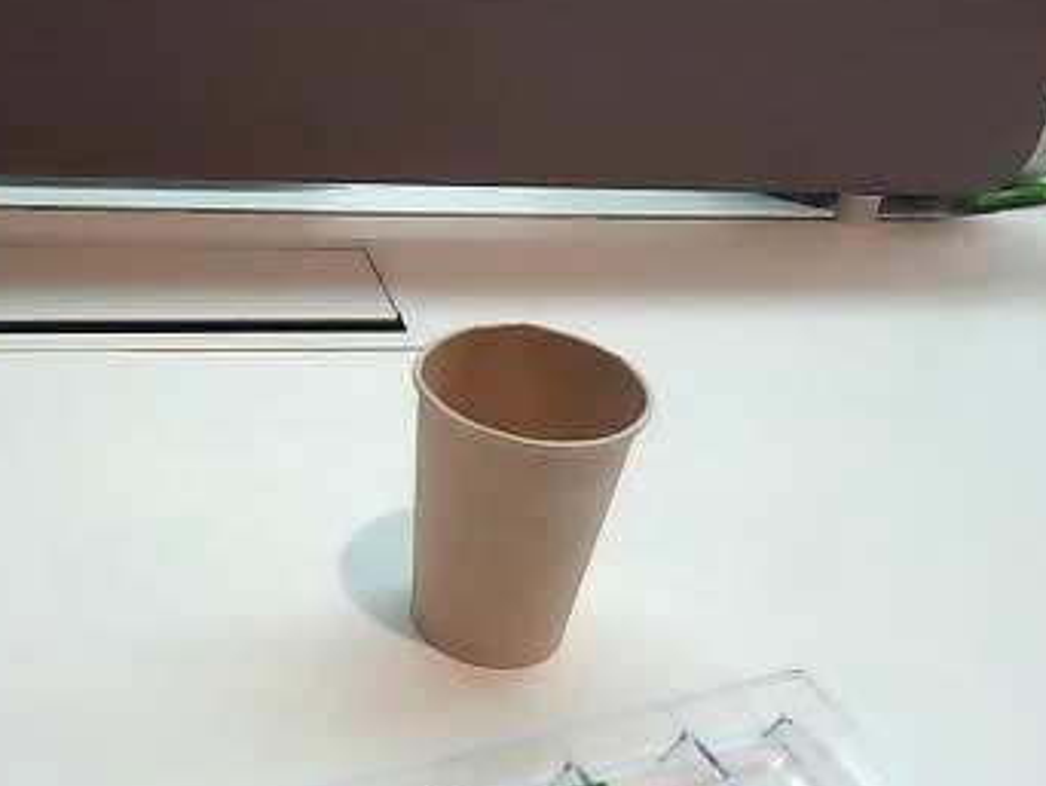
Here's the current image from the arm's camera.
The breadth of the cup is about 6 centimeters.
